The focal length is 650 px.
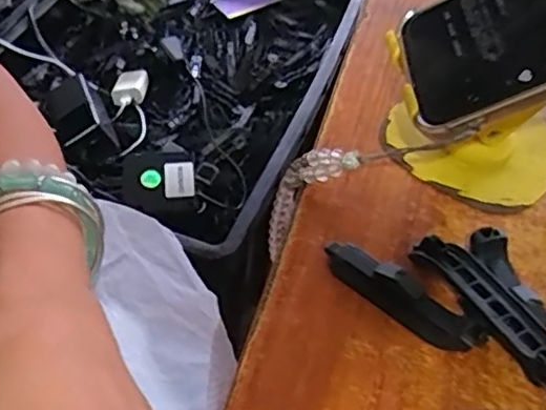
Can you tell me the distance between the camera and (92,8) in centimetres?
92.0

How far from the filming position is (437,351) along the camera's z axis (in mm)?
271

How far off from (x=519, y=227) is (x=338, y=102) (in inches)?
4.69

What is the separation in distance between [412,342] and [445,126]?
0.311 ft

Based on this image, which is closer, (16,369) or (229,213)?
(16,369)

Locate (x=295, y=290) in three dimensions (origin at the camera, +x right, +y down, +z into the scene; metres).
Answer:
(0.010, 0.038, 0.286)

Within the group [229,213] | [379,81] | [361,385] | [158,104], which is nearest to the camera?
[361,385]

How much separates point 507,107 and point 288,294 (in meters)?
0.123

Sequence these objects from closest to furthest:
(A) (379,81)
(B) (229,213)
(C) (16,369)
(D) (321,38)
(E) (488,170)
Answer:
(C) (16,369), (E) (488,170), (A) (379,81), (B) (229,213), (D) (321,38)

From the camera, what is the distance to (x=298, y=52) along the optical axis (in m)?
0.935

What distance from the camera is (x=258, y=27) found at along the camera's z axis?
3.182ft

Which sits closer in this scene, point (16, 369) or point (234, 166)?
point (16, 369)

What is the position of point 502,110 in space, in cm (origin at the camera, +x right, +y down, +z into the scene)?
(9.8, -4.0, 27.7)

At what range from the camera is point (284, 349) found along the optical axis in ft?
0.873

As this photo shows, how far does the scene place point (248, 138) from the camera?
812 millimetres

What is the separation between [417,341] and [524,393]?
0.046 metres

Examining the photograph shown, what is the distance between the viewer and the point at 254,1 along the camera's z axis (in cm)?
101.5

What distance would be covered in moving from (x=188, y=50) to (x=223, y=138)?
20.5 cm

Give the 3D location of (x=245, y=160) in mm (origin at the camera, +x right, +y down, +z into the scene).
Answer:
(-34, -55, 787)

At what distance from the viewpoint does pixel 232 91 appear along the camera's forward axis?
87.9 cm

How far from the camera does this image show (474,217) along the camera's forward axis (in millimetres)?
321

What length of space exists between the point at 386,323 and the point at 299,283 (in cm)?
4.1

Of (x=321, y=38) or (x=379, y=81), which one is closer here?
(x=379, y=81)
